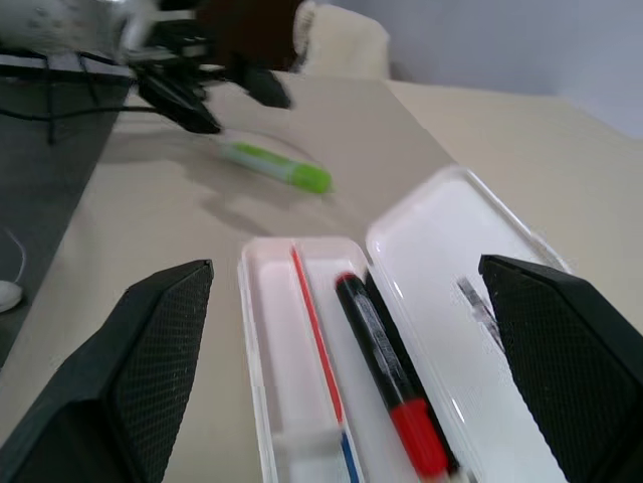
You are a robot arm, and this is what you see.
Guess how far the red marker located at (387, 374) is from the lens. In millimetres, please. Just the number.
218
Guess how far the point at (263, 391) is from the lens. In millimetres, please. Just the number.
217
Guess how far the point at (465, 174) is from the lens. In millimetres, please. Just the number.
257
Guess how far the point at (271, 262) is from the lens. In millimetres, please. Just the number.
297
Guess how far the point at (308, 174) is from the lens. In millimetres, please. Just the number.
376
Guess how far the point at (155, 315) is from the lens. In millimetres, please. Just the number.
68
